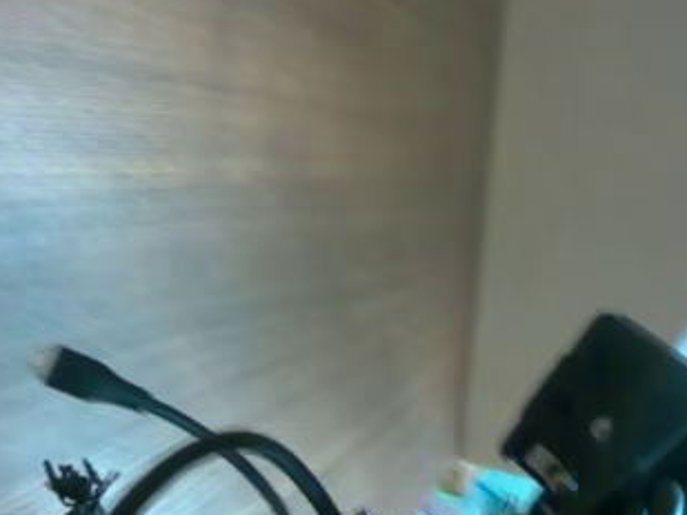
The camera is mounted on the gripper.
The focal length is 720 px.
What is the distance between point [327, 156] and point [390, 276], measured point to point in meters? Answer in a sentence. In the real scene, point [327, 156] and point [390, 276] are separated by 0.171 metres, point to point.
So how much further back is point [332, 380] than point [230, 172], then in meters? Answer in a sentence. With point [230, 172] set to zero depth, point [332, 380] sits at 0.161 metres.
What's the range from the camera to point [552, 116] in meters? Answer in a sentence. Along the camera's viewing axis, point [552, 116] is 0.864 metres out.
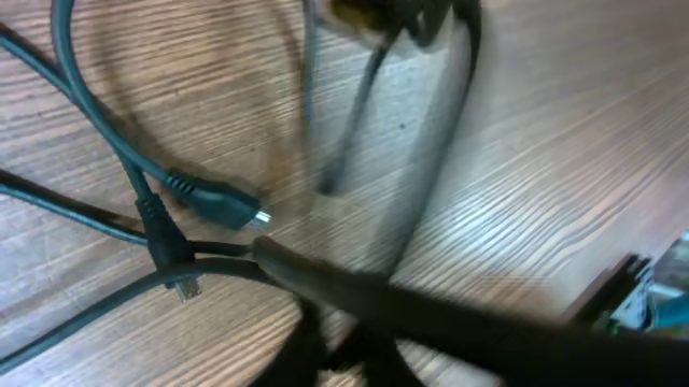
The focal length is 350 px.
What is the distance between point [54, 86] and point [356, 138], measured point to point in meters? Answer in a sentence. In the real scene, point [54, 86] and point [356, 138] are separated by 0.141 metres, point to point.
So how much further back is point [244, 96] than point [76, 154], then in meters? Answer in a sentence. With point [76, 154] set to zero depth, point [244, 96] sits at 0.030 metres.
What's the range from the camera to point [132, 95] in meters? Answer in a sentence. Along the camera's viewing axis, point [132, 95] is 0.147 metres out.
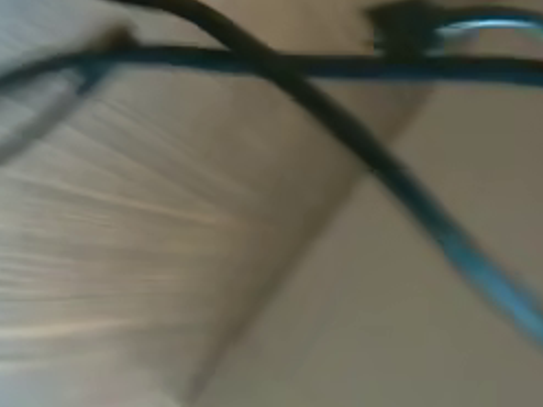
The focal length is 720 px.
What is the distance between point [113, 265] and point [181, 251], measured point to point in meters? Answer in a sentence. In the real scene, point [113, 265] and point [181, 251] are separated by 0.092 metres, point to point.
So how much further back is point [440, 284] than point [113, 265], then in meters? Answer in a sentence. With point [113, 265] set to zero depth, point [440, 284] sits at 0.357 metres.
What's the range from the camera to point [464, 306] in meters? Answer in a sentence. Along the camera's viewing axis, point [464, 306] is 0.844 metres out.
